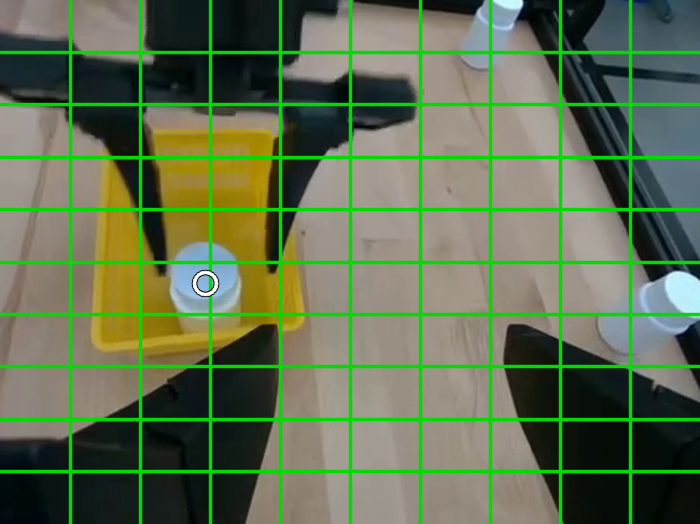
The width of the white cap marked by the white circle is 3.5 centimeters.
